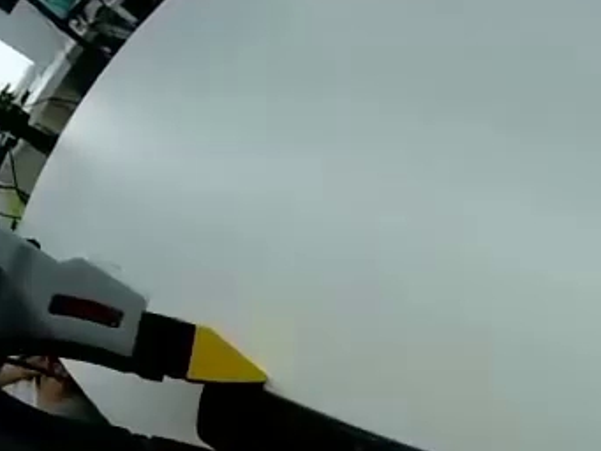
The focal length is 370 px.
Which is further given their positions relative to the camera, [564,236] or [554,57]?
[554,57]

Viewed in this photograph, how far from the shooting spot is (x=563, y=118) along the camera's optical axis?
14.8cm

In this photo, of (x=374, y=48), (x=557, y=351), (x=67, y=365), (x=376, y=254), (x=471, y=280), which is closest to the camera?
(x=557, y=351)

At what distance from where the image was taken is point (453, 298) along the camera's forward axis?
0.138m

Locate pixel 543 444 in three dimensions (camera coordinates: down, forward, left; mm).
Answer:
(77, 96, -87)

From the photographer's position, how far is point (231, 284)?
0.656ft

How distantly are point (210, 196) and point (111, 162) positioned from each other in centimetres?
19.8

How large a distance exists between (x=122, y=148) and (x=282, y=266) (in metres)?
0.276

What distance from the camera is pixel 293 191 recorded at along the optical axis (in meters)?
0.205

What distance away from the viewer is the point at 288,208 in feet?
0.661

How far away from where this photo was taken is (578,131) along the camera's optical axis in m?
0.141

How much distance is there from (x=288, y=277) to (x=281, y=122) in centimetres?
10.8

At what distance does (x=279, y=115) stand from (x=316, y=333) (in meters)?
0.148

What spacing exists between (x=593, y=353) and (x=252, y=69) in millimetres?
297

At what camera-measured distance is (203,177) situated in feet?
0.834

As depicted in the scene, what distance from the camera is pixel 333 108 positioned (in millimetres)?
220

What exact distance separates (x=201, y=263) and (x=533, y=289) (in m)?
0.178

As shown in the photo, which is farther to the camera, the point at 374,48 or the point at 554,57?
the point at 374,48

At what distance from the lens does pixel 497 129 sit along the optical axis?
16.2 cm

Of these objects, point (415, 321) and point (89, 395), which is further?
point (89, 395)

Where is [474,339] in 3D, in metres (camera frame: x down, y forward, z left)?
(0.042, 0.127, -0.067)

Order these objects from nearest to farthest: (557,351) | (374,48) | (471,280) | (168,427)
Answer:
(557,351), (471,280), (168,427), (374,48)

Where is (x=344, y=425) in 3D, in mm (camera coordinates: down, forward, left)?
(80, 133, -16)
